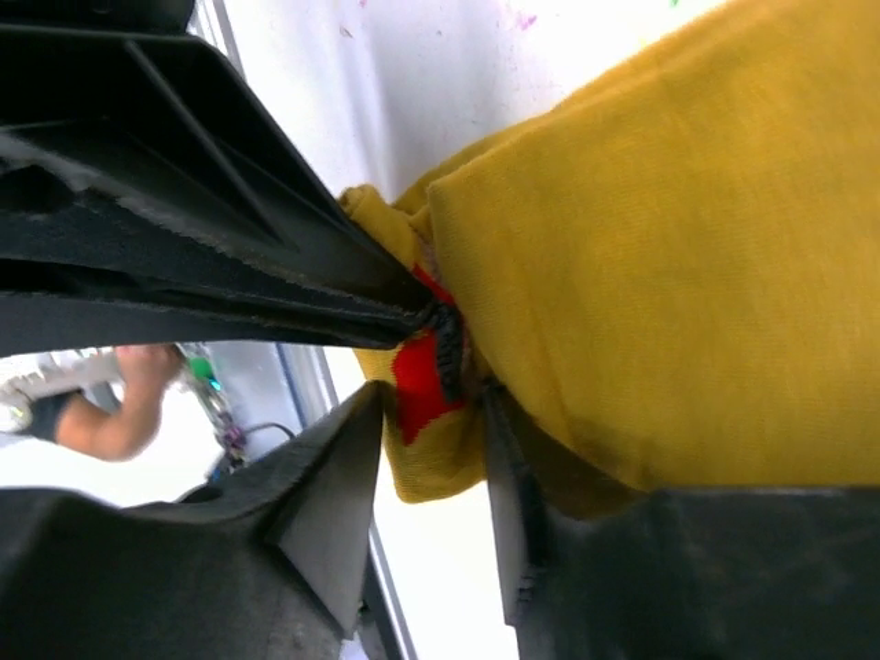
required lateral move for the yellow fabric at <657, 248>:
Right.
